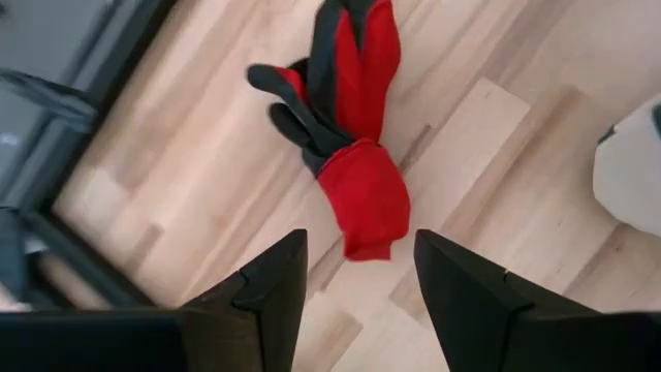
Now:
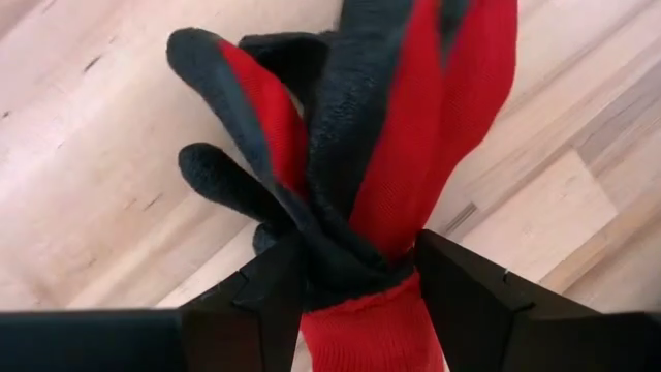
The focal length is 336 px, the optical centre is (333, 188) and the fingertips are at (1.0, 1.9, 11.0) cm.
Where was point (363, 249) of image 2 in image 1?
[342, 132]
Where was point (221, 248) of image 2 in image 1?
[293, 183]
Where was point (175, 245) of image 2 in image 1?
[272, 185]
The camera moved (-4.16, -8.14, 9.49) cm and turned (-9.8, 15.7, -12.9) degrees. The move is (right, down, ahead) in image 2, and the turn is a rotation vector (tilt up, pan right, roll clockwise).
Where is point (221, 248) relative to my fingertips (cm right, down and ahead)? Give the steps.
Match in image 1: (293, 183)
Lens distortion: small
Without the rotation = (293, 183) rotated by (9.8, -15.7, 12.9) degrees = (202, 102)
Parallax in y = 102 − 248 = -146 px
Pixels from centre = 102 − 188 = -86 px
Depth = (focal length × move down − pixels from centre × move ahead) / parallax = (336 × (-8.14) − (-86) × 9.49) / (-146) = (-2735.04 − (-816.14)) / (-146) = -1918.9 / (-146) = 13.1 cm
Right of the camera = (x − centre x) × depth / focal length = (221 − 333) × 13.1 / 336 = -4.4 cm
Down from the camera = (y − centre y) × depth / focal length = (248 − 188) × 13.1 / 336 = 2.3 cm
Offset = (right, down, depth) − fingertips = (-4.4, 2.3, 13.1) − (1.0, 1.9, 11.0) = (-5.4, 0.4, 2.1) cm
If I closed now, would that point be between the fingertips? no
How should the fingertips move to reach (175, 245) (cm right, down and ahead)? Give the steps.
Match in image 1: (272, 185)
Lens distortion: small
Without the rotation = (272, 185) rotated by (9.8, -15.7, 12.9) degrees = (177, 97)
Parallax in y = 97 − 245 = -148 px
Pixels from centre = 97 − 188 = -91 px
Depth = (focal length × move down − pixels from centre × move ahead) / parallax = (336 × (-8.14) − (-91) × 9.49) / (-148) = (-2735.04 − (-863.59)) / (-148) = -1871.45 / (-148) = 12.6 cm
Right of the camera = (x − centre x) × depth / focal length = (175 − 333) × 12.6 / 336 = -5.9 cm
Down from the camera = (y − centre y) × depth / focal length = (245 − 188) × 12.6 / 336 = 2.1 cm
Offset = (right, down, depth) − fingertips = (-5.9, 2.1, 12.6) − (1.0, 1.9, 11.0) = (-6.9, 0.2, 1.6) cm
If I closed now, would that point be between the fingertips? no
